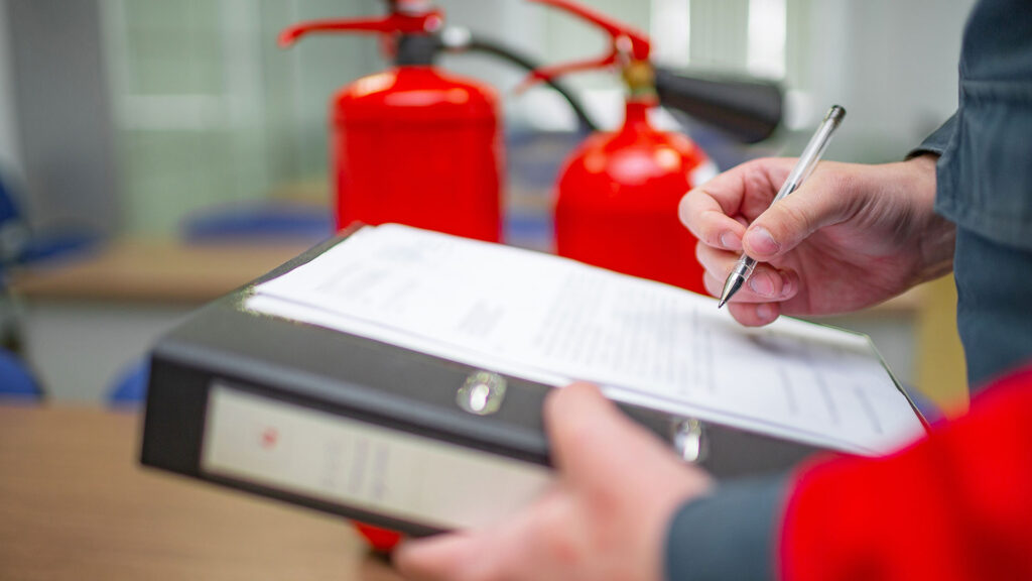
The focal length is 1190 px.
is the fire extinguisher hose seen at column 514, row 57 more distant from the lens than the white document seen at column 598, row 333
Answer: yes
Work out how much farther the spot at column 776, row 224 lies from the camera than the spot at column 1015, row 272 does. Use mm. Leave out the unit.
Answer: 102
Which is farther away in this picture, the silver ballpoint pen seen at column 787, row 190 or the binder spine seen at column 330, row 472?
Answer: silver ballpoint pen
quick q: the spot at column 561, row 427 under 680 mm from the cam?
Answer: yes
Compute the norm of the vector from the white document seen at column 598, row 333 to the binder spine seen at column 330, row 472. Use mm. Leave out the unit.
Answer: 163
the depth at the spot at column 209, row 359, in mm? Leave out the unit.
Answer: 465
